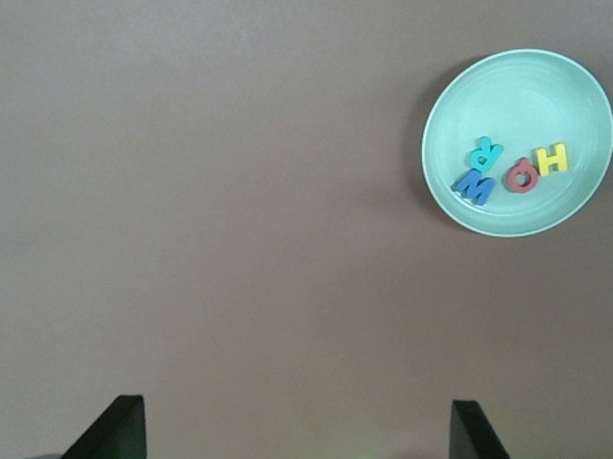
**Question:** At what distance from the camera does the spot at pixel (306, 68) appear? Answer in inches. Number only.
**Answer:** 21.8

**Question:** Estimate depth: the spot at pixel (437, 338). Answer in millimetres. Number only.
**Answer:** 646

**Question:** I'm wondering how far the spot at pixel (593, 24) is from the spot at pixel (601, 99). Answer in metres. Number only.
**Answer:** 0.075

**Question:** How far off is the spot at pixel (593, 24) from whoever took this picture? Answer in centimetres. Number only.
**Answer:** 50.8

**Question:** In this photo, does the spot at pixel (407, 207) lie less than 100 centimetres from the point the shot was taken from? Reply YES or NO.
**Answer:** YES

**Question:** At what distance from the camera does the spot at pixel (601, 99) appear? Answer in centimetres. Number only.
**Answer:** 51.6

